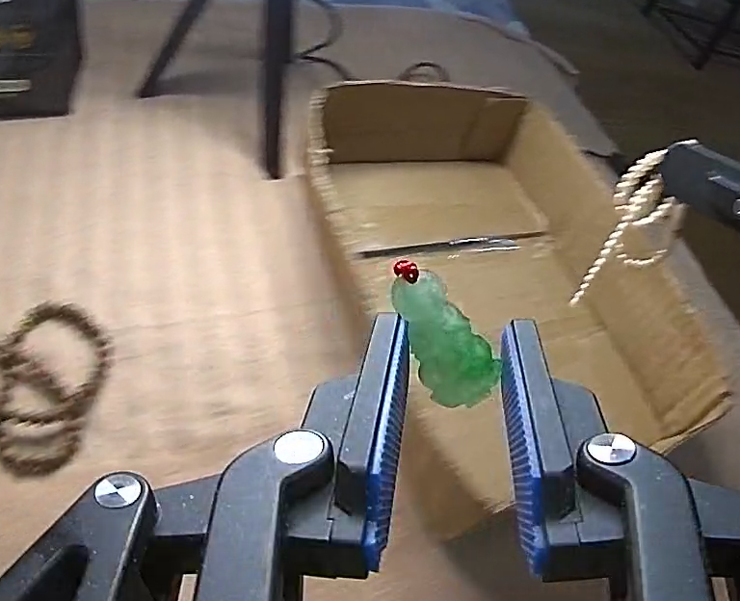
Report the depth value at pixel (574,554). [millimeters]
~67 millimeters

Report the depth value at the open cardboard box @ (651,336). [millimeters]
~325 millimeters

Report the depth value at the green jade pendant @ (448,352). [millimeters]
~118 millimeters

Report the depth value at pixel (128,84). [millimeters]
~391 millimeters

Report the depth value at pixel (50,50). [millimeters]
~322 millimeters

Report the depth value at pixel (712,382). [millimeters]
~283 millimeters

